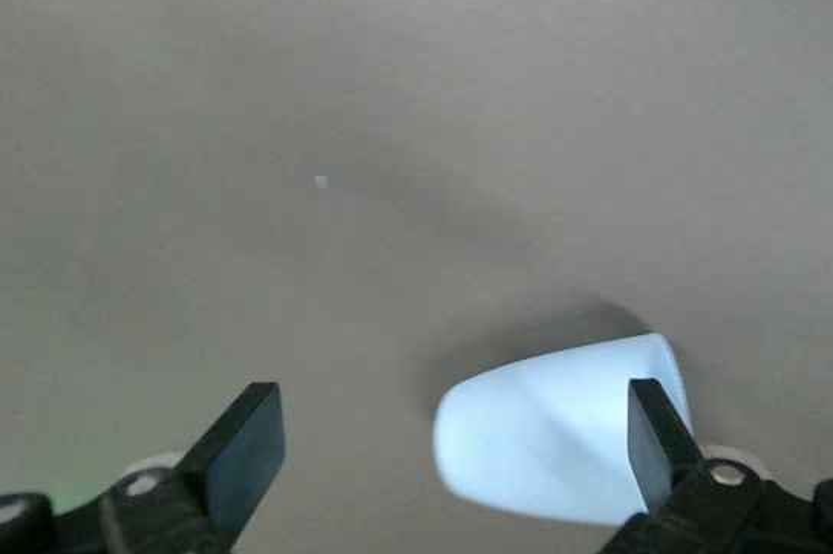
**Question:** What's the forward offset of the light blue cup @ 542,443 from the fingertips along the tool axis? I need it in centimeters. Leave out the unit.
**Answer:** 12.2

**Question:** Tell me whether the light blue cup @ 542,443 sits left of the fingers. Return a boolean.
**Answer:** false

